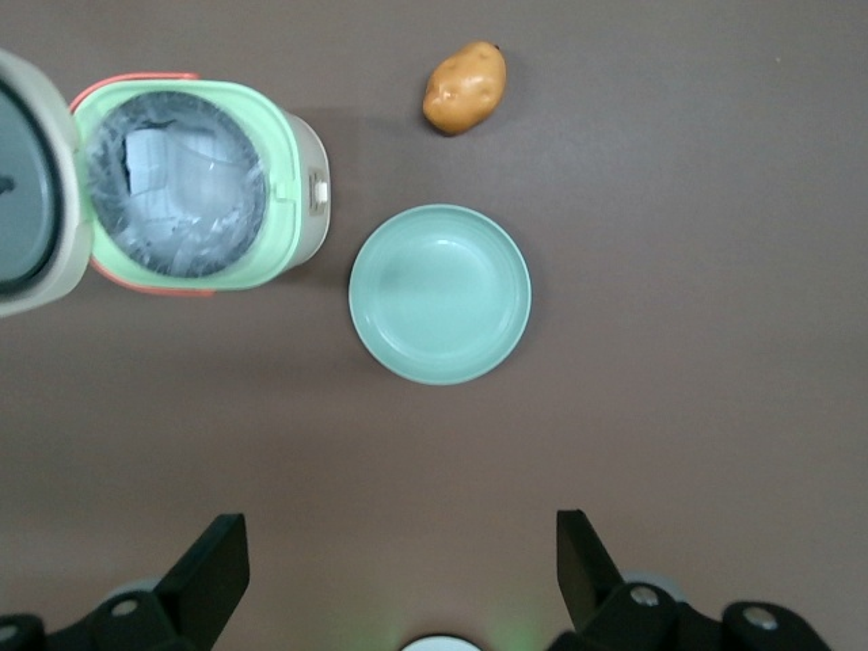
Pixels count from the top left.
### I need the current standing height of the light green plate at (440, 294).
Approximately 17 millimeters.

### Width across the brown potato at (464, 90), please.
Approximately 90 millimeters.

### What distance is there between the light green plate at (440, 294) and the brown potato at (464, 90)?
Approximately 213 millimeters.

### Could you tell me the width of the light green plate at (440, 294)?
Approximately 199 millimeters.

